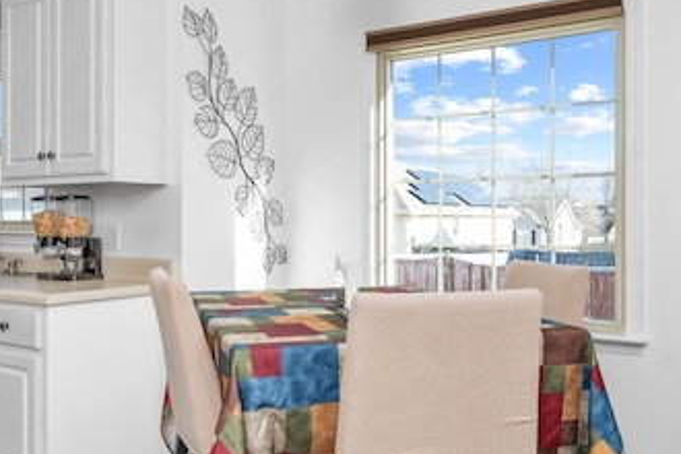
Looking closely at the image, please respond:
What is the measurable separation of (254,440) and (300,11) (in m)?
2.83

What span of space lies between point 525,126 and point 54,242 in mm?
2399

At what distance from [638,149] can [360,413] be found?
1.93 m

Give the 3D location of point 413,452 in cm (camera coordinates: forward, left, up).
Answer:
(155, -16, -49)

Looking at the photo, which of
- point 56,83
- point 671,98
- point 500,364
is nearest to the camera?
point 500,364

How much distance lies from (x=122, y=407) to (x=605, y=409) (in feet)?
6.79

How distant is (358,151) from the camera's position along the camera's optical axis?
3676 millimetres

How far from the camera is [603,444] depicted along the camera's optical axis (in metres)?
1.80

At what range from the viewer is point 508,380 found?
1.56m

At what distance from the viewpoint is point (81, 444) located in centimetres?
293

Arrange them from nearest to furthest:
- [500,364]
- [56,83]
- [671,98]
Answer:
[500,364] → [671,98] → [56,83]

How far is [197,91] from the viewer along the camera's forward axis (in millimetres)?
3389

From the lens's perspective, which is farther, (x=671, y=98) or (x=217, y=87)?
(x=217, y=87)

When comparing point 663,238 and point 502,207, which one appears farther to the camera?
point 502,207

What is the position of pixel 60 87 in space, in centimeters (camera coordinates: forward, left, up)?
(326, 129, 65)

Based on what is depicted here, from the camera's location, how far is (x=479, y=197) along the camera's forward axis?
338 cm

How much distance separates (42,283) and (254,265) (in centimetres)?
102

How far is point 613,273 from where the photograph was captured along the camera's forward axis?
3003mm

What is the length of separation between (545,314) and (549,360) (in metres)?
0.70

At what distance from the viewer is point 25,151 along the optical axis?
3.42 m

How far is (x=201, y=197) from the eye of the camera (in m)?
3.39

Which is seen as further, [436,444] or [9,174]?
[9,174]

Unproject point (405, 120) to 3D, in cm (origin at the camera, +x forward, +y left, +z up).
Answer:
(361, -34, 55)
